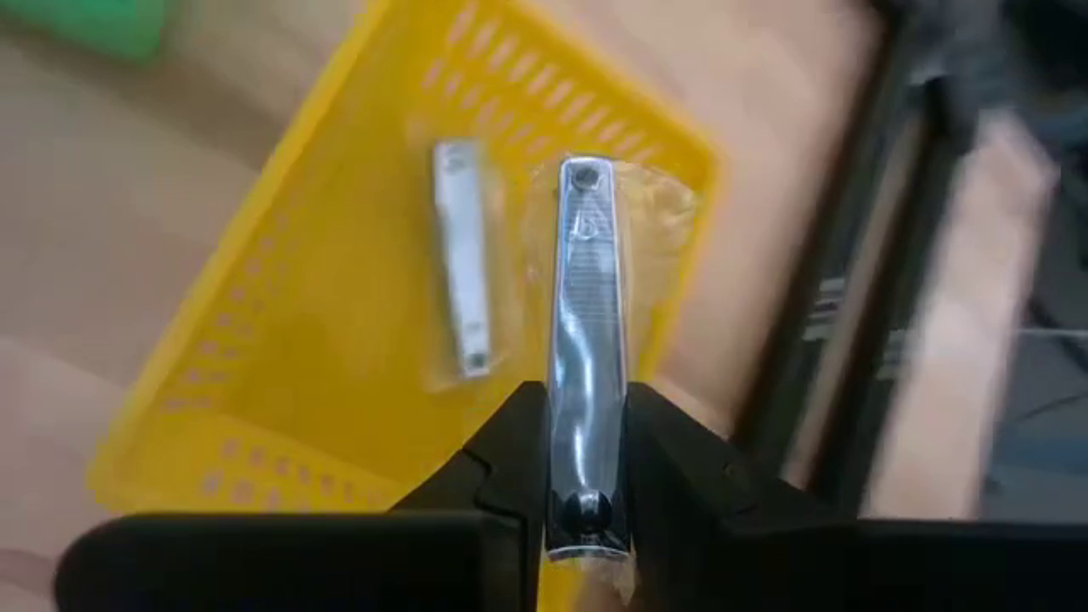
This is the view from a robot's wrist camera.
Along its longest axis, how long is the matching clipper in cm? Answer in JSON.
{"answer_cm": 8.5}
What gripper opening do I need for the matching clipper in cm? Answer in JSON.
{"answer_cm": 1.5}
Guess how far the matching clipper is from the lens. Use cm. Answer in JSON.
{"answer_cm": 19.2}
